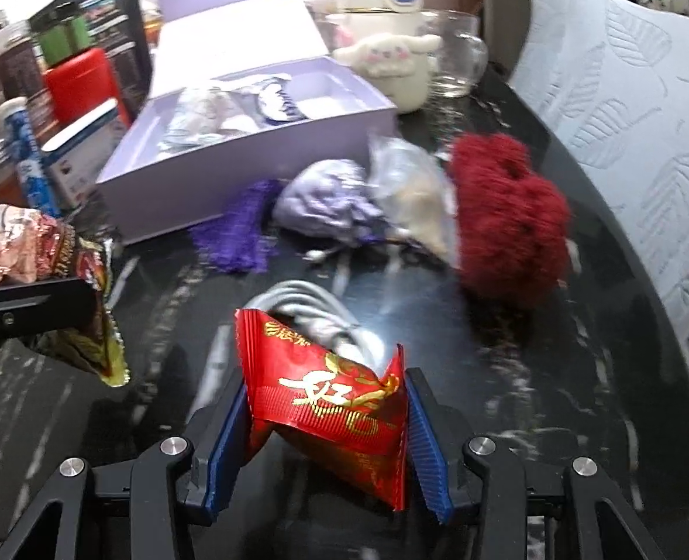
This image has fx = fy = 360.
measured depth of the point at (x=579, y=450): 0.120 meters.
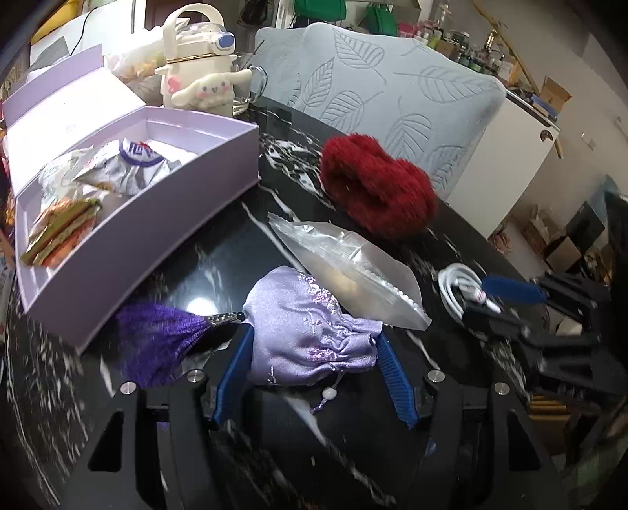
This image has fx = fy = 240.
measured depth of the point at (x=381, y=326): 0.108 meters.
